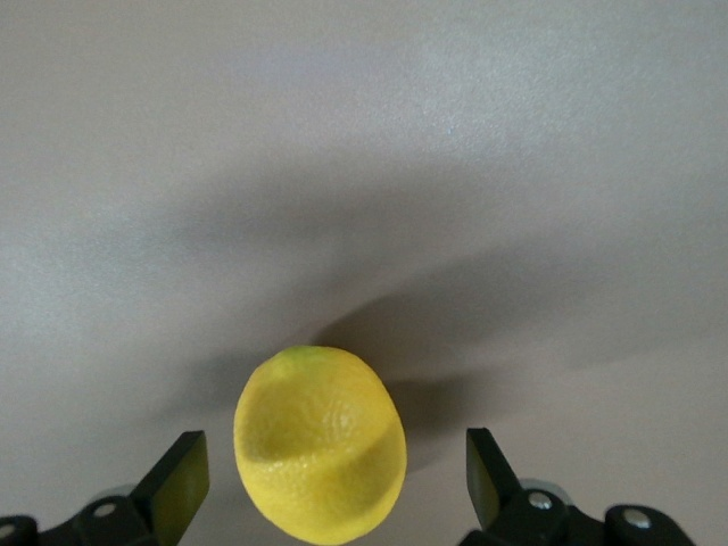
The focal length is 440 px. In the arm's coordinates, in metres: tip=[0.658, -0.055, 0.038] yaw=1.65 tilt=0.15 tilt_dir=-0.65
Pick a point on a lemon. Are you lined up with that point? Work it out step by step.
Lemon: at (320, 445)
Spot straight below the gripper: (337, 435)
Error right in the picture ≈ -0.004 m
Error up in the picture ≈ 0.003 m
Picture right, in the arm's axes = (cos(yaw), sin(yaw)) = (cos(1.65), sin(1.65)) = (-0.079, 0.997)
Picture up, in the arm's axes = (-sin(yaw), cos(yaw)) = (-0.997, -0.079)
Move = error right * picture right + error up * picture up = -0.004 * (-0.079, 0.997) + 0.003 * (-0.997, -0.079) = (-0.003, -0.004) m
Target = tip + move = (0.658, -0.055) + (-0.003, -0.004) = (0.655, -0.059) m
Length of the move = sqrt((-0.003)^2 + (-0.004)^2) = 0.005 m
Lined up (within 0.02 m)? 0.005 < 0.02, so yes
